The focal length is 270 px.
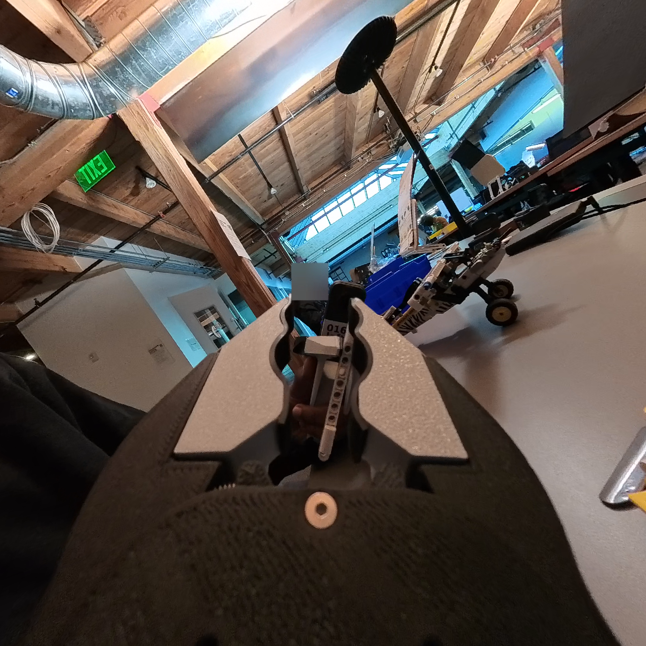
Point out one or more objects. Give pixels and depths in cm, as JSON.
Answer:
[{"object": "wheeled model", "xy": [464, 283], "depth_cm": 33.9}]

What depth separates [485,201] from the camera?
9.601ft

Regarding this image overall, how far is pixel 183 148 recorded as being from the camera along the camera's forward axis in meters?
2.798

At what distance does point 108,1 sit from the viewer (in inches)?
74.43

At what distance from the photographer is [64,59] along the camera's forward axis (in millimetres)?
1981

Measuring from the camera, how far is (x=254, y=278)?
2.076 metres

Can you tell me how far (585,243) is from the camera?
0.391m

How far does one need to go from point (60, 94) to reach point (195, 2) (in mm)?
935

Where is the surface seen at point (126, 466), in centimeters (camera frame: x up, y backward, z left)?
(-3.2, -6.0, 4.4)

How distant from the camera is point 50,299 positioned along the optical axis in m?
4.036

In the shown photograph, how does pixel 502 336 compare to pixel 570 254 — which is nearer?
pixel 502 336

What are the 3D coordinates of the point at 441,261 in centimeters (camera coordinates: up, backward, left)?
(7.4, -32.5, -14.2)

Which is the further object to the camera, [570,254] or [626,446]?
[570,254]

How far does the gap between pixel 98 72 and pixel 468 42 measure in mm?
5927

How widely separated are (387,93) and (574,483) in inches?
80.51

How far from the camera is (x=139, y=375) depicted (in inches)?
160.84

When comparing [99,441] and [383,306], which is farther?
[383,306]

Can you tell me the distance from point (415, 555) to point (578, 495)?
132 mm
